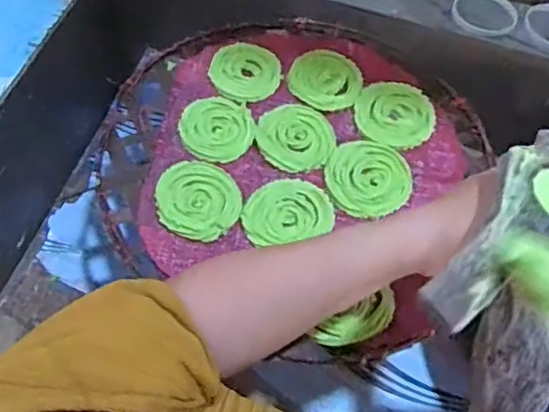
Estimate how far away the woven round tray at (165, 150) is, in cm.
61.1
